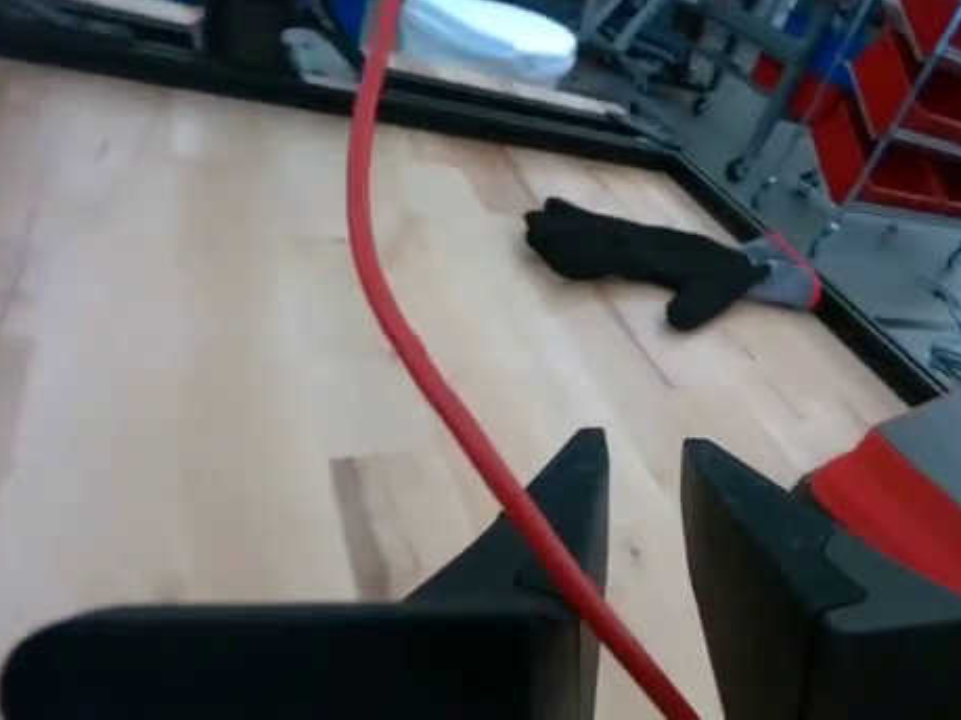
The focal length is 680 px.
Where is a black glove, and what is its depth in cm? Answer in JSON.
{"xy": [591, 245], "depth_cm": 42.0}
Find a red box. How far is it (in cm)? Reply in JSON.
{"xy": [945, 116], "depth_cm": 289.4}
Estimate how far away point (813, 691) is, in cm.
6.0
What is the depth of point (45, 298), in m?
0.256
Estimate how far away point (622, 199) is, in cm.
54.6
